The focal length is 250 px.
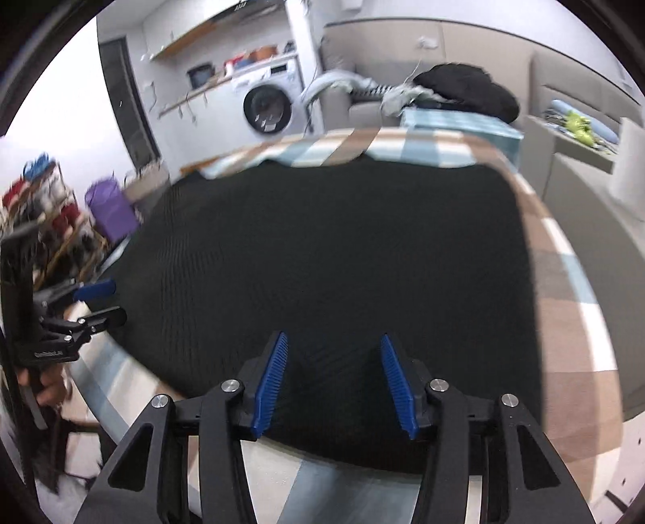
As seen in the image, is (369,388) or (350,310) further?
(350,310)

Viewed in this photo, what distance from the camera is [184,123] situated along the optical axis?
7.979 ft

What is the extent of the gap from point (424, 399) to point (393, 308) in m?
0.088

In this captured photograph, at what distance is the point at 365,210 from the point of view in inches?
9.29

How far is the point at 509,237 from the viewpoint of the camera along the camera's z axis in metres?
0.183

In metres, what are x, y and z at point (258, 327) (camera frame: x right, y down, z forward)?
(-0.052, 0.035, 0.168)

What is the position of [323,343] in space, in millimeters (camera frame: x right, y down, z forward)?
(-5, 41, 153)

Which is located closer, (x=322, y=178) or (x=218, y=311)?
(x=218, y=311)

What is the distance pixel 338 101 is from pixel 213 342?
200.8 centimetres

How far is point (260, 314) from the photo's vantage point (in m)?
0.175

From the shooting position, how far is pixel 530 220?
0.220 metres

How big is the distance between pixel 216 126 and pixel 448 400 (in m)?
3.256

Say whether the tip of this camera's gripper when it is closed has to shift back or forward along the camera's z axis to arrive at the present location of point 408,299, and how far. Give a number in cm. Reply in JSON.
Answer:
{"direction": "forward", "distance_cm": 3.2}

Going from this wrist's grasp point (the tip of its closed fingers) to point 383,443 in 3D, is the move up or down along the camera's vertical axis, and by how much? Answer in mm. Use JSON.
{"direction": "down", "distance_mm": 50}

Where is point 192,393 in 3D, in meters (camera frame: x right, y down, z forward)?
(-0.095, 0.079, 0.136)

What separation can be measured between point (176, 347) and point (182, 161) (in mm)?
3885

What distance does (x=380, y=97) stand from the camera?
5.207 ft

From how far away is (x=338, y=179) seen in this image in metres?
0.299

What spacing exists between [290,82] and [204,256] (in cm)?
229.0

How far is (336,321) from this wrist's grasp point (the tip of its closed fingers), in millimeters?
33

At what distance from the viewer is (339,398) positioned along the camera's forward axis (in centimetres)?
12.7

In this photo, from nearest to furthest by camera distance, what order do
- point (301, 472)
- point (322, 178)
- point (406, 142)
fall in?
point (301, 472) < point (322, 178) < point (406, 142)

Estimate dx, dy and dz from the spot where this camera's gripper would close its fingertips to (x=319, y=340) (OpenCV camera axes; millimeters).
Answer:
(-8, 3, 25)

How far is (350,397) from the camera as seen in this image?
0.127 meters

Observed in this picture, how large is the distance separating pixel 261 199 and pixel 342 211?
0.118 metres

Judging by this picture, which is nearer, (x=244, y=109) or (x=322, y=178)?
(x=322, y=178)

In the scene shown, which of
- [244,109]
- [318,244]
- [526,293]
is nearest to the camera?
[526,293]
